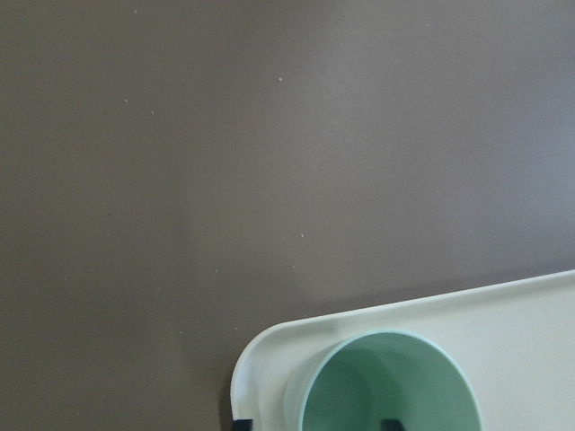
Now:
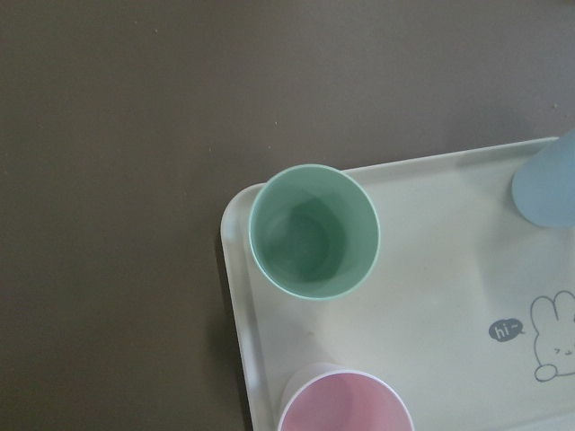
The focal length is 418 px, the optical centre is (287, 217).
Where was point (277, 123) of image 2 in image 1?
[304, 233]
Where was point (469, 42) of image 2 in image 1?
[522, 141]
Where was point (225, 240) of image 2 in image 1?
[236, 399]
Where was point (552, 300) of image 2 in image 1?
out of view
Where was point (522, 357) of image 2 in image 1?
out of view
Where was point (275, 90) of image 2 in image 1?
[301, 190]
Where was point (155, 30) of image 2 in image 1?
[151, 107]
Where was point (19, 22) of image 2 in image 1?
out of view
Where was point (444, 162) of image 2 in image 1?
[506, 287]
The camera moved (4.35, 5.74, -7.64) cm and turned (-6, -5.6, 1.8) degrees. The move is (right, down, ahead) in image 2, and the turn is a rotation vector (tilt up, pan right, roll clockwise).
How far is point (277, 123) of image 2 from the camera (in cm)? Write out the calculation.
In image 1: (304, 233)
Lens distortion: small
With the camera's turn undone = (304, 233) rotated by (6, 5.6, -1.8) degrees = (345, 188)
Parallax in x = 345 − 277 = 68 px
Pixels from centre = 345 − 287 = 58 px
Depth = (focal length × move right − pixels from centre × move ahead) ÷ parallax = (418 × 4.35 − 58 × (-7.64)) ÷ 68 = (1818.3 − (-443.12)) ÷ 68 = 2261.42 ÷ 68 = 33.3 cm
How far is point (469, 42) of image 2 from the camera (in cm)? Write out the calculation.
In image 1: (522, 141)
Lens distortion: small
With the camera's turn undone = (522, 141) rotated by (6, 5.6, -1.8) degrees = (583, 79)
Parallax in x = 583 − 469 = 114 px
Pixels from centre = 583 − 287 = 296 px
Depth = (focal length × move right − pixels from centre × move ahead) ÷ parallax = (418 × 4.35 − 296 × (-7.64)) ÷ 114 = (1818.3 − (-2261.44)) ÷ 114 = 4079.74 ÷ 114 = 35.8 cm
